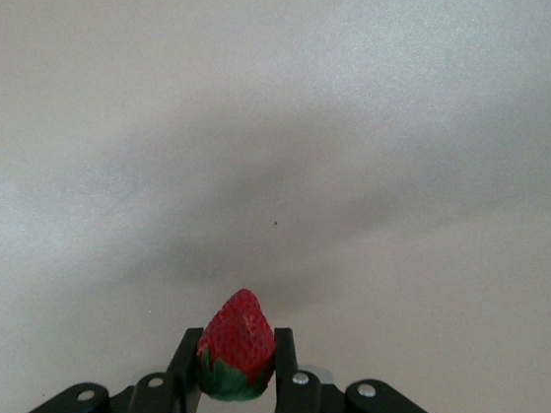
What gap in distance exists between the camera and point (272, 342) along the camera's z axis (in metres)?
0.141

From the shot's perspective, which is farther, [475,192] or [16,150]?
[16,150]

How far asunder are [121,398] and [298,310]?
0.531 feet

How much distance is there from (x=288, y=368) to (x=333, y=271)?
0.434ft

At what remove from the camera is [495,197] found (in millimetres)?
229

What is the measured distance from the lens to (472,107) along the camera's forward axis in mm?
217

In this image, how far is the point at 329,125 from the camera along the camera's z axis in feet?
0.749

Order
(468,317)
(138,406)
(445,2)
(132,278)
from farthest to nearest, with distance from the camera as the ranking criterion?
(132,278) > (468,317) > (445,2) > (138,406)

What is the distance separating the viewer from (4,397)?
0.315 m

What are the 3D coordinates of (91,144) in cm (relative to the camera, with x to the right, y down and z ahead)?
(-12.2, -4.1, 24.8)

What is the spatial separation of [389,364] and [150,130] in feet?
0.740

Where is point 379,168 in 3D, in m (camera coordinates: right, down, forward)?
(0.063, -0.023, 0.232)

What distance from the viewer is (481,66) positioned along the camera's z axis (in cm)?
21.1

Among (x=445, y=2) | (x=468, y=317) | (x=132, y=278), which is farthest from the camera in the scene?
(x=132, y=278)

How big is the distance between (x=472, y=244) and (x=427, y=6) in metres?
0.141

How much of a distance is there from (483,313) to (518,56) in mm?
155

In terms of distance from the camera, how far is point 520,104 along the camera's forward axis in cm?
21.4

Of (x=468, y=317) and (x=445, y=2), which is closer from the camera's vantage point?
(x=445, y=2)

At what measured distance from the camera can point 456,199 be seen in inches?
9.11

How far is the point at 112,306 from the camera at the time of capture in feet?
0.915

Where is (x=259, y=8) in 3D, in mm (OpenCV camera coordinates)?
(-9, -112, 216)

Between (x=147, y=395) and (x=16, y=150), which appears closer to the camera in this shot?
(x=147, y=395)

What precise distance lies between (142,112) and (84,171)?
0.059 metres
